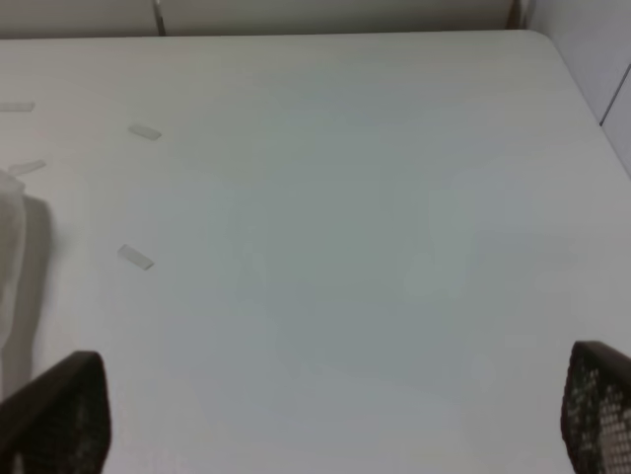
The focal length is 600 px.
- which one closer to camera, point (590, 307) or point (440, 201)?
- For point (590, 307) versus point (440, 201), closer to the camera is point (590, 307).
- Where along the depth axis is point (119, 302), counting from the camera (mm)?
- Point (119, 302) has a depth from the camera of 433 millimeters.
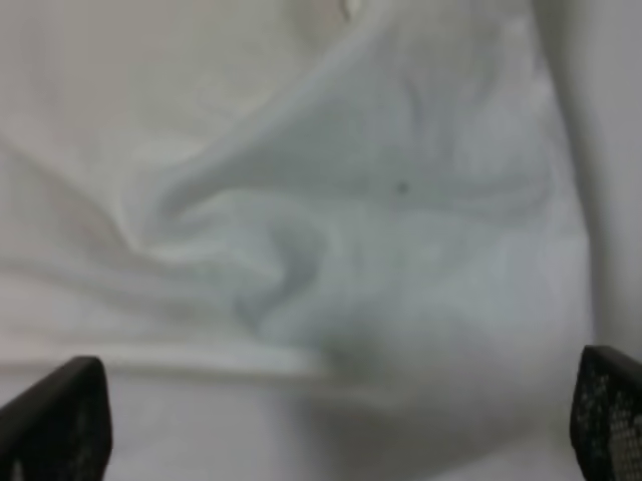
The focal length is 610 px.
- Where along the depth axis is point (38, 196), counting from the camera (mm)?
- Point (38, 196) has a depth from the camera of 229 millimeters.
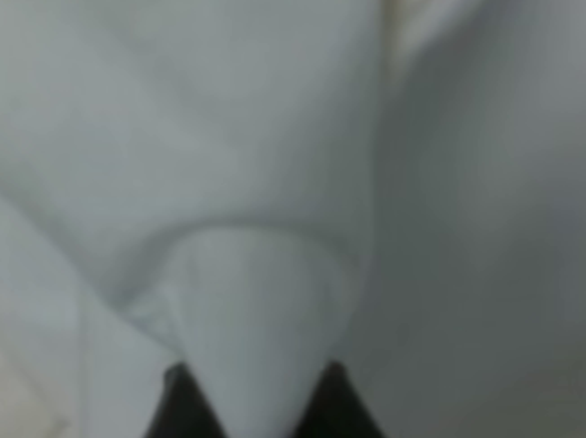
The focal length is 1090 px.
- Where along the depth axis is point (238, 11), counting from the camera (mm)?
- Point (238, 11) has a depth from the camera of 175 millimeters.
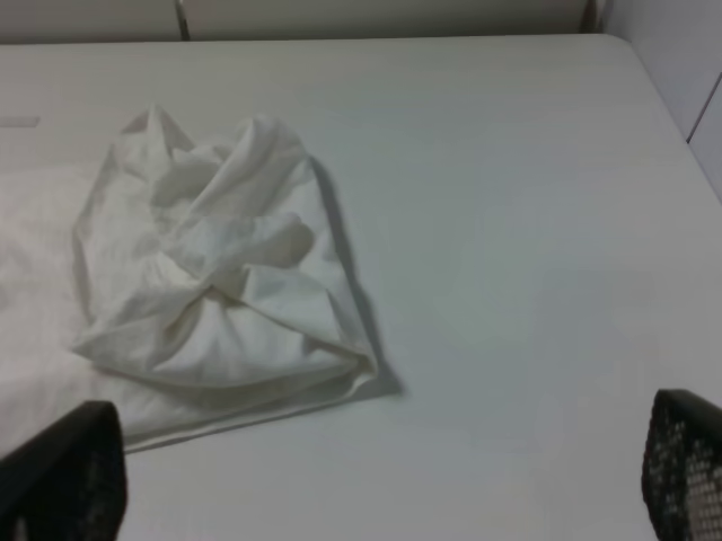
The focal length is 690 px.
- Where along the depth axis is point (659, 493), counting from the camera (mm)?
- Point (659, 493) has a depth from the camera of 123 millimeters.
